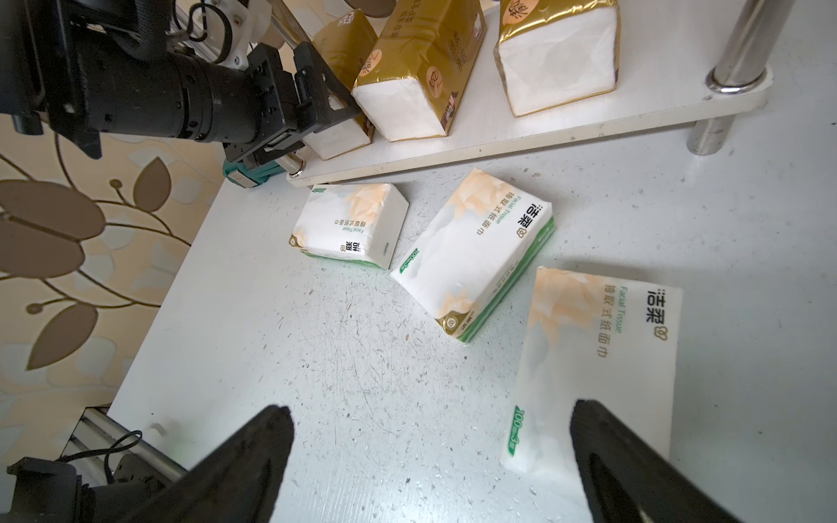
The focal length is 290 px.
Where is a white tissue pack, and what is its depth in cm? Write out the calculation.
Position in the image: (350, 222)
Edge pixels: (342, 260), (355, 184)
Apparent span = sqrt((355 - 342)^2 + (260 - 184)^2) = 77 px
Actual span: about 8.8 cm
Distance = focal length * actual span / apparent span = 290 * 8.8 / 77 = 33.1 cm
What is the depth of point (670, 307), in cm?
18.5
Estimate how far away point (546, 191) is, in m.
0.315
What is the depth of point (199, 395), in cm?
42.3
